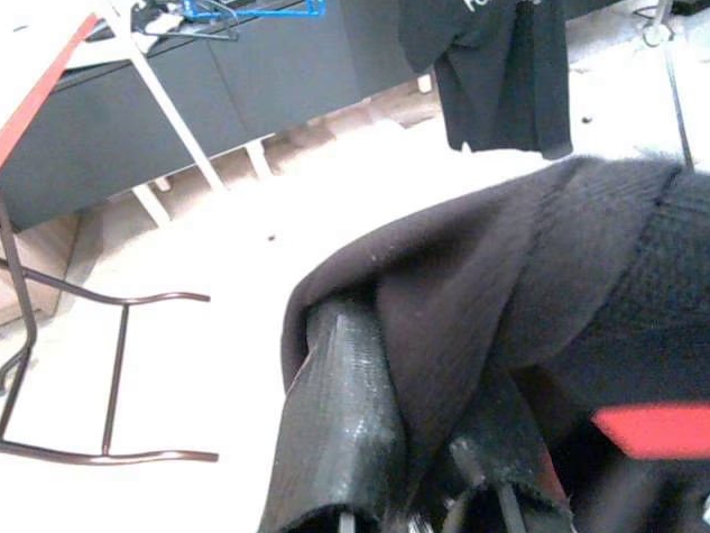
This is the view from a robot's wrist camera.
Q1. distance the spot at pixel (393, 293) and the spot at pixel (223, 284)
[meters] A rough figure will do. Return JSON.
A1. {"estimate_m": 1.26}

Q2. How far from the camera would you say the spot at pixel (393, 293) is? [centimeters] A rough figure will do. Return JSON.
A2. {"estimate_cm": 7}

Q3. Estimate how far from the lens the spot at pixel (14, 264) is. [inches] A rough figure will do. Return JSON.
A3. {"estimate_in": 37}

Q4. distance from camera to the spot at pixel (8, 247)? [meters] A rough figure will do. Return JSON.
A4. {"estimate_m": 0.92}

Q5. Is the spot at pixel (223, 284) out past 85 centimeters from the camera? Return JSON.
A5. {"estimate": true}

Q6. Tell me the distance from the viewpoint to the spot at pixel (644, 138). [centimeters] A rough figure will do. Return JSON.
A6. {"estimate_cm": 128}

